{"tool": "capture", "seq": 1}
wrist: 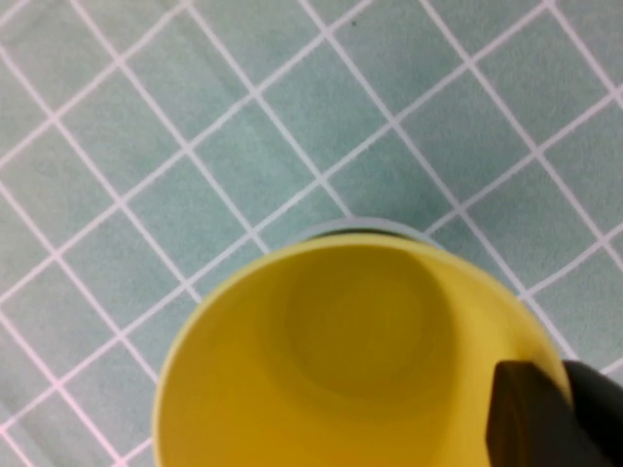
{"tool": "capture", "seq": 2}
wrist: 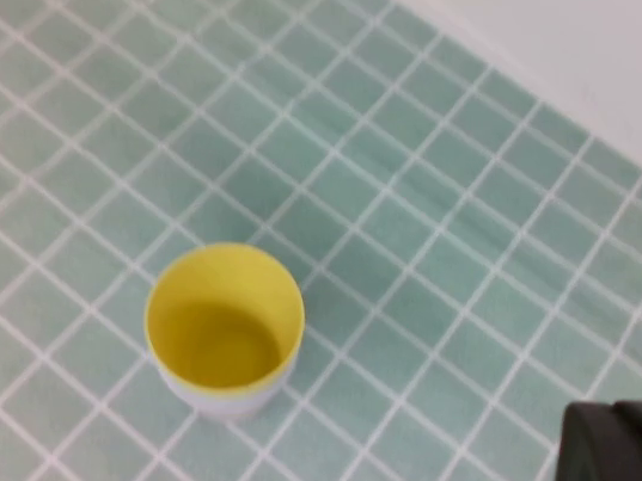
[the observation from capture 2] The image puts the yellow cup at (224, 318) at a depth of 453 mm.
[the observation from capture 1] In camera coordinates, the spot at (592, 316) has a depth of 266 mm.
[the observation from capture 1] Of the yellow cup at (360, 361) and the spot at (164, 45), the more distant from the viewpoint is the spot at (164, 45).
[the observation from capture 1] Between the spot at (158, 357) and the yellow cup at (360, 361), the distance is 123 mm.
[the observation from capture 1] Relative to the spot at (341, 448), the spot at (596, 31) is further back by 80 mm.
